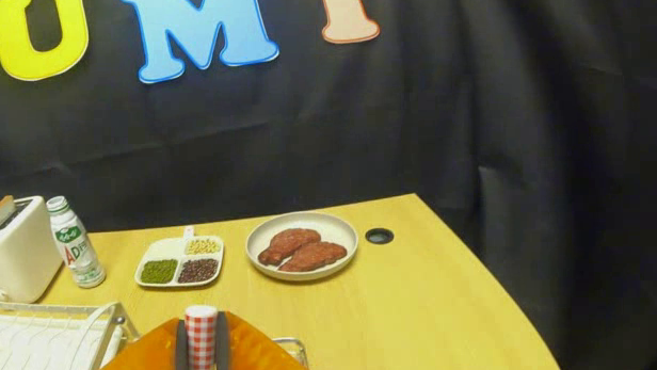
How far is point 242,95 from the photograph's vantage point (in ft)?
2.632

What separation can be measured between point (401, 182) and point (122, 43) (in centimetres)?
86.1

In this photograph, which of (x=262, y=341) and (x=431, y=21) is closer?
(x=262, y=341)

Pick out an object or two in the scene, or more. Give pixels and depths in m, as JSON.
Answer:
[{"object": "white toaster", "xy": [10, 252], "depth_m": 0.375}, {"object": "small bottle", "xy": [74, 242], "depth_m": 0.454}, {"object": "spoon", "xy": [203, 316], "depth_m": 0.120}, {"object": "wooden table", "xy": [431, 352], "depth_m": 0.407}]

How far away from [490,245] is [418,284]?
21.56 inches

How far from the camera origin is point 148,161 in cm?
78.0

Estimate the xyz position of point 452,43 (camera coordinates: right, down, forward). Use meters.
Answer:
(0.380, -0.430, 0.859)

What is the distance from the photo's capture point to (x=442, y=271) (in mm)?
570

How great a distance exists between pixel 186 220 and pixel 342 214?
1.395 feet

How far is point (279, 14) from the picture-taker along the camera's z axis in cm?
75.4

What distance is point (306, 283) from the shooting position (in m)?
0.556

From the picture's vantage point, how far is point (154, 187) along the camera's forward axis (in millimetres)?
811

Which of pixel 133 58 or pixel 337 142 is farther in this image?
pixel 337 142

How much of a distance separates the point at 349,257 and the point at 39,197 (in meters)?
0.599

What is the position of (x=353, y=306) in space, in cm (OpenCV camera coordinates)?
(4.9, 20.6, 50.3)

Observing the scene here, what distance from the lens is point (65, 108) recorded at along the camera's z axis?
644 mm

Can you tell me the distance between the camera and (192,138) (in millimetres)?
799

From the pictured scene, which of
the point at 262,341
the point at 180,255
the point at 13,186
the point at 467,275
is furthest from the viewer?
the point at 13,186
